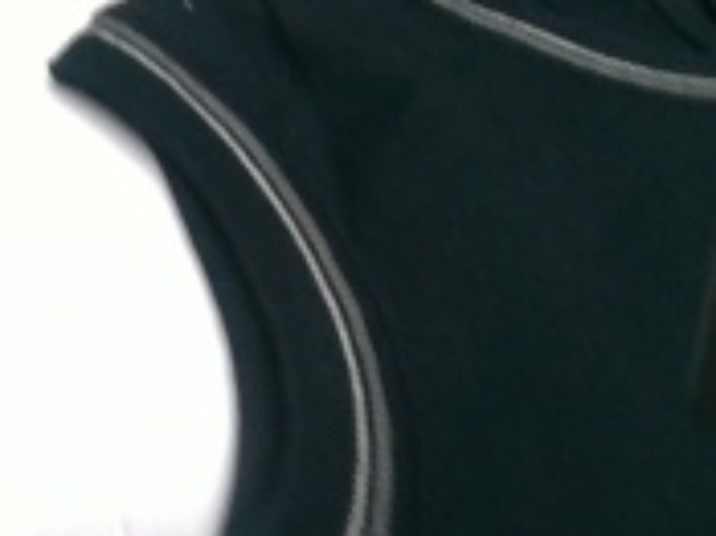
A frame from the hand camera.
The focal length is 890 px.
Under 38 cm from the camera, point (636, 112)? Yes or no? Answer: Yes.
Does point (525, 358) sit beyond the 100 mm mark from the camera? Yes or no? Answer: Yes.
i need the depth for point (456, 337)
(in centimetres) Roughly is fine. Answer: 21 cm.
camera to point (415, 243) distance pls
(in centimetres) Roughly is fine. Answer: 22 cm.
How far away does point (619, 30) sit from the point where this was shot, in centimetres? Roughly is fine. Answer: 30 cm.
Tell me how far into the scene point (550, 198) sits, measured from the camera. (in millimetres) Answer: 244 mm.
